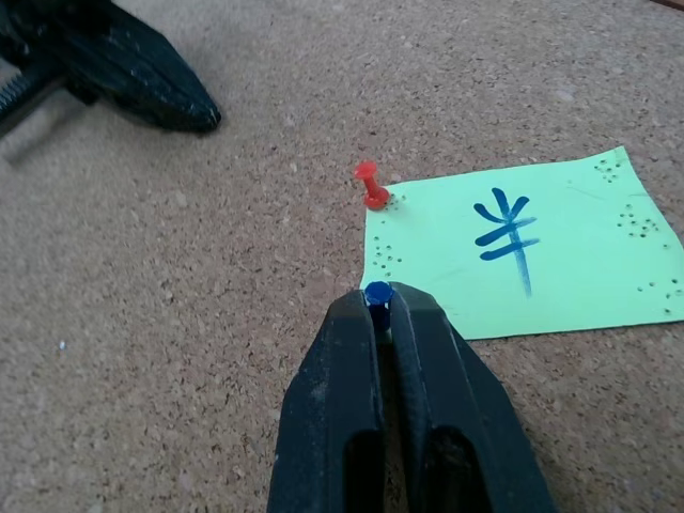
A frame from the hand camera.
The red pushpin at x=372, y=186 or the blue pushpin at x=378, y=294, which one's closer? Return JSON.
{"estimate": "blue pushpin"}
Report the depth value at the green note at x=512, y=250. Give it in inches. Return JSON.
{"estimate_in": 4.3}
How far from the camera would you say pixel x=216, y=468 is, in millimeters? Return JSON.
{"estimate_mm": 94}
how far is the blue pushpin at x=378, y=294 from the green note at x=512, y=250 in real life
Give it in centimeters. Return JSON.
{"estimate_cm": 4.1}
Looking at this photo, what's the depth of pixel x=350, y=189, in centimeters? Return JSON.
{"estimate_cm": 13.4}
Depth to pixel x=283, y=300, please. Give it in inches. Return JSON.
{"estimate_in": 4.5}
